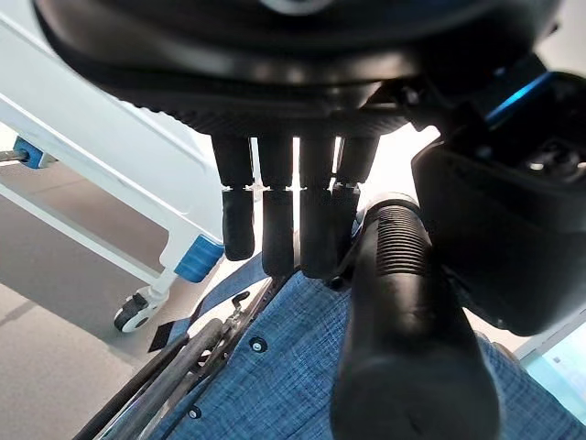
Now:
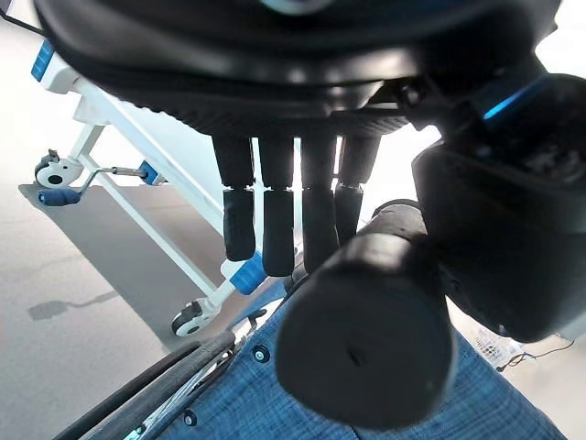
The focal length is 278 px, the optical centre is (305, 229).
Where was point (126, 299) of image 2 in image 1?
[47, 307]
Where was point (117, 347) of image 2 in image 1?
[53, 365]
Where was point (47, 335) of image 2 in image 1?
out of view
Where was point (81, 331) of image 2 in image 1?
[0, 358]
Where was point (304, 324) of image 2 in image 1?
moved
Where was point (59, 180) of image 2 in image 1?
out of view
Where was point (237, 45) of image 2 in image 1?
on the gripper
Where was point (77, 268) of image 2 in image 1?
out of view
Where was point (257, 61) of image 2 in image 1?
on the gripper
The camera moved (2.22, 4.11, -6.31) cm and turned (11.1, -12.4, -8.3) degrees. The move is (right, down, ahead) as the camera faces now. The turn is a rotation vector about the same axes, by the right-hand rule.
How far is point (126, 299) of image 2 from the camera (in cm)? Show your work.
Same point in image 1: (47, 307)
Lens distortion: small
Corrected for the turn = (47, 307) rotated by (-11.1, 12.4, 8.3) degrees = (120, 320)
Shift in y = 320 - 299 = 21 px
Pixels from centre = 320 - 229 = 91 px
Depth = (focal length * move down - pixels from centre * move ahead) / shift = (278 * 4.11 - 91 * (-6.31)) / 21 = (1142.58 - (-574.21)) / 21 = 1716.79 / 21 = 81.8 cm
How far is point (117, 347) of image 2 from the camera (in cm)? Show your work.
Same point in image 1: (53, 365)
Lens distortion: small
Corrected for the turn = (53, 365) rotated by (-11.1, 12.4, 8.3) degrees = (110, 376)
Shift in y = 376 - 347 = 29 px
Pixels from centre = 376 - 229 = 147 px
Depth = (focal length * move down - pixels from centre * move ahead) / shift = (278 * 4.11 - 147 * (-6.31)) / 29 = (1142.58 - (-927.57)) / 29 = 2070.15 / 29 = 71.4 cm
